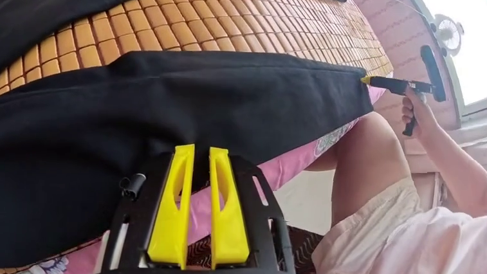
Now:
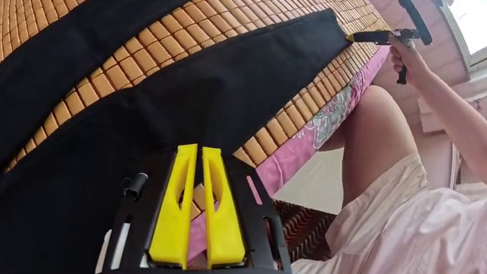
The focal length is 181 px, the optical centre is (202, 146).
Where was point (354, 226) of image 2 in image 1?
[347, 246]
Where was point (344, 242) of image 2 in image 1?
[334, 262]
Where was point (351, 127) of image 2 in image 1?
[345, 148]
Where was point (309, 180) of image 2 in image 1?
[286, 201]
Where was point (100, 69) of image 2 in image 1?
[104, 13]
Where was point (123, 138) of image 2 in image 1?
[109, 83]
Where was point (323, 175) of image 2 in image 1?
[301, 199]
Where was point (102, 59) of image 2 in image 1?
[110, 4]
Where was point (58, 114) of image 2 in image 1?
[44, 51]
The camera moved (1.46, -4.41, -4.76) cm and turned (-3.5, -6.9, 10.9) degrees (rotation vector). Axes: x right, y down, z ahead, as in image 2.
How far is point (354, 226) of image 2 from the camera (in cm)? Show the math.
In image 1: (347, 246)
Lens distortion: too large to triangulate
Estimated depth: about 22.9 cm
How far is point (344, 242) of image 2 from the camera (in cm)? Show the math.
In image 1: (334, 262)
Lens distortion: too large to triangulate
Estimated depth: about 23.2 cm
